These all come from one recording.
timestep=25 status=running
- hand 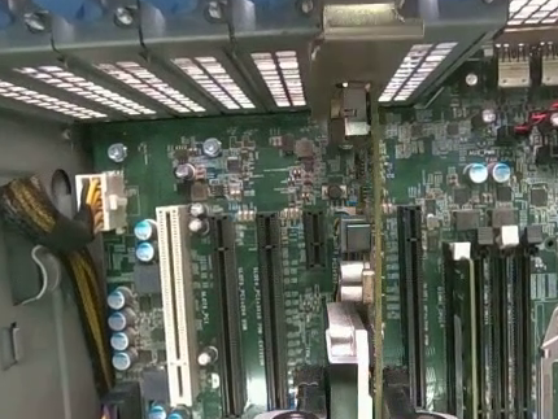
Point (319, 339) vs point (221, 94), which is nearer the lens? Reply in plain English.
Between point (319, 339) and point (221, 94), the one closer to the camera is point (221, 94).

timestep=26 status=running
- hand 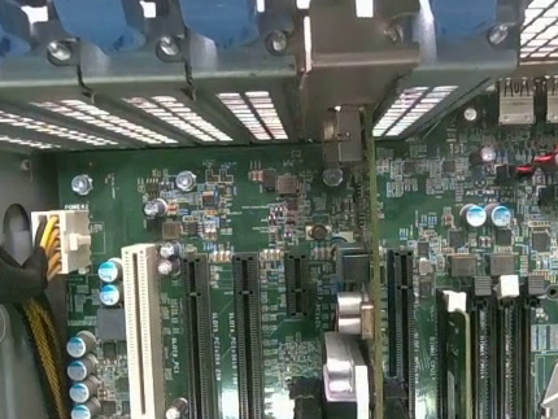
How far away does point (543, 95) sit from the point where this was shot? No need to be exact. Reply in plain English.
From the lens, point (543, 95) is about 18 cm away.

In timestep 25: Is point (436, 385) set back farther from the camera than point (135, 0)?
yep

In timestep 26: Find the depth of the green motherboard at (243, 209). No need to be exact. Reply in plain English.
The distance from the camera to the green motherboard at (243, 209) is 21 cm.

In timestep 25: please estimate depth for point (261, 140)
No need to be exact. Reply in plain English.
The image puts point (261, 140) at a depth of 23 cm.

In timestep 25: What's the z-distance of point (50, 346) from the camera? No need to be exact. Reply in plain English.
Point (50, 346) sits 20 cm from the camera.

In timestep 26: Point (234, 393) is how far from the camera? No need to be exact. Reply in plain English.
Measured from the camera, point (234, 393) is 21 cm away.

